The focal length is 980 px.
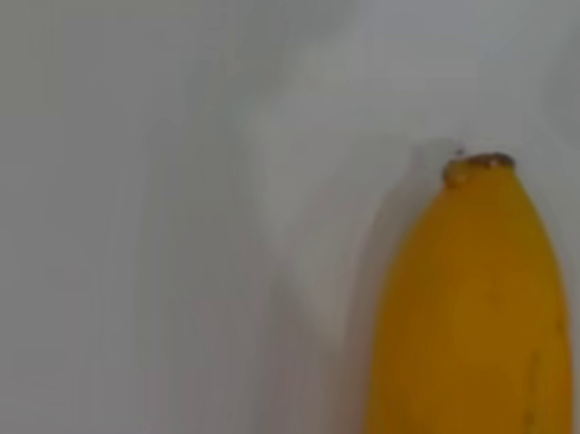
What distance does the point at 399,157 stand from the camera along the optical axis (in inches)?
8.30

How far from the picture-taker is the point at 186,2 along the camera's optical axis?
0.203 m

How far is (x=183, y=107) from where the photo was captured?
0.201 m

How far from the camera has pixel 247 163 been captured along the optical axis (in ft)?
0.667

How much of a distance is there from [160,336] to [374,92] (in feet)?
0.224

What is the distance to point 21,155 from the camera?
19.4 cm

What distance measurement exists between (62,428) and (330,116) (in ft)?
0.276

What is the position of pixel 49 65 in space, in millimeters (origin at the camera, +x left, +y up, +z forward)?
(48, 30, 196)

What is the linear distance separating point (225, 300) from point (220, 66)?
0.048 m

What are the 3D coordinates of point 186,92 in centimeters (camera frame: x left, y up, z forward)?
(2.1, 2.5, 20.2)

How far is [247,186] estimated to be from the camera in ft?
0.666

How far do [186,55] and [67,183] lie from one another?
3.6 cm

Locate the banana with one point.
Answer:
[472,402]

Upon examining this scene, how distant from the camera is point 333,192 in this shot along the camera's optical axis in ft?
0.679

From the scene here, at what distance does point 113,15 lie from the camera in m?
0.200
